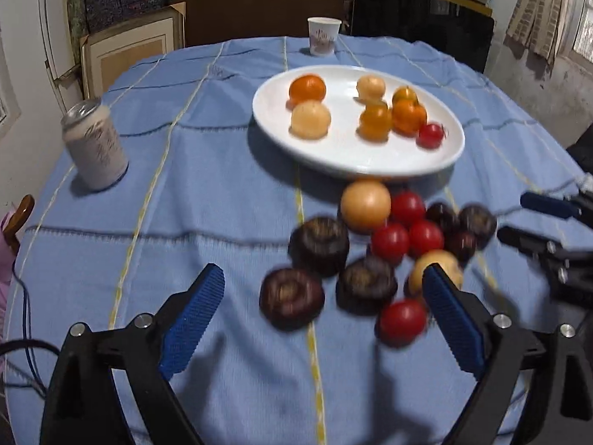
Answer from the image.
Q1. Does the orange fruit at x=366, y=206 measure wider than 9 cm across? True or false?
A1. False

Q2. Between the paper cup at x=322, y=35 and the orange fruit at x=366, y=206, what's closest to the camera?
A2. It looks like the orange fruit is nearer.

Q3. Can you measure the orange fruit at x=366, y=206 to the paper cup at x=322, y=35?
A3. Just about 17.4 in.

